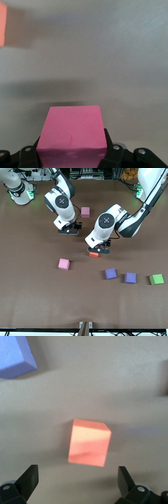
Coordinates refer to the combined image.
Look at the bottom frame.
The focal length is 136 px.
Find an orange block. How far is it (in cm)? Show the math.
Pixel: (89, 447)
Opposite edges: (70, 440), (108, 445)
Apparent size = √((108 - 70)² + (445 - 440)²) = 38 px
Real size ≈ 6.0 cm
Depth = focal length × real size / apparent size = 136 × 6.0 / 38 = 21.5 cm
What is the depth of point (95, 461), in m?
0.216
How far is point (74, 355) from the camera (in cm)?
23.8
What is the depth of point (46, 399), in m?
0.251
